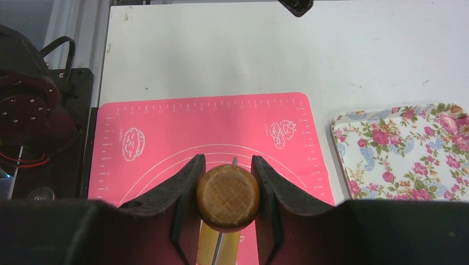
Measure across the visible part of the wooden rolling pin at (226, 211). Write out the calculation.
Actual size ≈ 2.3 cm
Endpoints: (199, 211), (256, 211)
Size in pixels = 256 − 199 = 57 px
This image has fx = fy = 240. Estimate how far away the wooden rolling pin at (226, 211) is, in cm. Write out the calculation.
Distance = focal length × actual size / size in pixels = 240 × 2.3 / 57 = 9.7 cm
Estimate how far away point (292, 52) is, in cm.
39.7
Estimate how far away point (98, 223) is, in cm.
3.7
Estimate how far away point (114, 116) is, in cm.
33.2
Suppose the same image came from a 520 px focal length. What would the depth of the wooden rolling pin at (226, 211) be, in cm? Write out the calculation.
Distance = focal length × actual size / size in pixels = 520 × 2.3 / 57 = 21.0 cm
